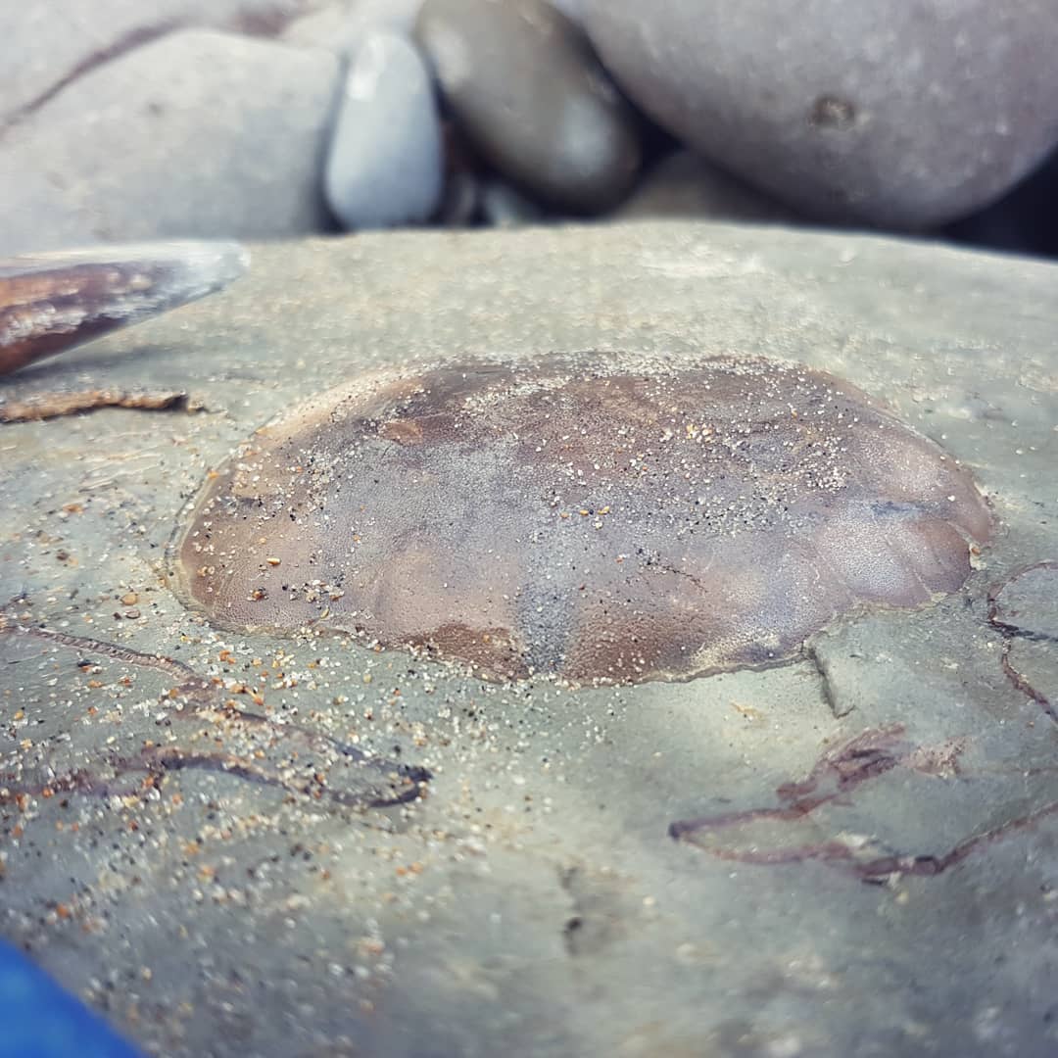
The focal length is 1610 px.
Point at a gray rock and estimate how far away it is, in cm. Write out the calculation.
Pixel: (386, 139)
Edges: (380, 225), (391, 33)
Span in pixels = √((391 - 380)² + (225 - 33)²) = 192 px
Physical span ≈ 4.2 cm
Distance from the camera = focal length · physical span / span in pixels = 1610 · 4.2 / 192 = 35.2 cm
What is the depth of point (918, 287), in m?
0.27
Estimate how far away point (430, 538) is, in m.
0.18
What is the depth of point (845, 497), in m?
0.19
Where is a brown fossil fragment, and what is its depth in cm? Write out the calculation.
Pixel: (582, 512)
Edges: (188, 525), (982, 505)
Span in pixels = √((982 - 188)² + (525 - 505)²) = 794 px
Physical span ≈ 9.3 cm
Distance from the camera = focal length · physical span / span in pixels = 1610 · 9.3 / 794 = 18.9 cm
